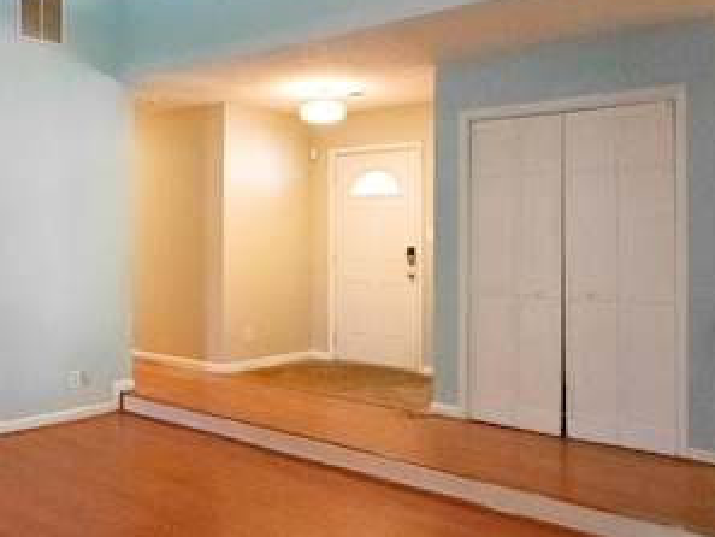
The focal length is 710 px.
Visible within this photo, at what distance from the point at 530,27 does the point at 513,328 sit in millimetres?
1890

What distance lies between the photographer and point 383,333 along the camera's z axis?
6.97 meters

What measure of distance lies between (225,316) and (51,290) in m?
1.81

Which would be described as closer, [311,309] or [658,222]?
[658,222]

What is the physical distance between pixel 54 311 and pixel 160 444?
4.32 ft

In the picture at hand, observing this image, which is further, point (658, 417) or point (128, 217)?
point (128, 217)

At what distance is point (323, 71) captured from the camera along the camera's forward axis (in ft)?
17.2

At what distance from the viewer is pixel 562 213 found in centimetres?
470

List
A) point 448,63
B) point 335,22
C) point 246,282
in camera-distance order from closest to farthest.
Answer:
1. point 335,22
2. point 448,63
3. point 246,282

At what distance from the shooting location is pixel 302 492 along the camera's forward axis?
12.9 ft

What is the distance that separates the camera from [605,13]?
3.97 meters

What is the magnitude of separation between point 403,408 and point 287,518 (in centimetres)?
188

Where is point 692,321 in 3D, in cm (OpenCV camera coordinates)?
(183, 29, 425)

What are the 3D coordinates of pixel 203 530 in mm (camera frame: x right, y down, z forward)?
(-743, 1242, 3357)

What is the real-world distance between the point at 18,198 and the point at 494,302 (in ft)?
11.1

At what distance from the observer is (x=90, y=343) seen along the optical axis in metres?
5.36

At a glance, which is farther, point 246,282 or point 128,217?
point 246,282

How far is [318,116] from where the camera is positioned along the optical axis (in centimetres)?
569

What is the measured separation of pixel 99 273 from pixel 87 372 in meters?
0.77

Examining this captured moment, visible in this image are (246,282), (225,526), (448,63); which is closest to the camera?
(225,526)

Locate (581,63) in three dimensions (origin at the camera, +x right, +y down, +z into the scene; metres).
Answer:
(1.34, -1.26, 4.55)

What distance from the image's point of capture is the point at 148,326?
7.13m

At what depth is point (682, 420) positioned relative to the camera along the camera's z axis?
431 centimetres
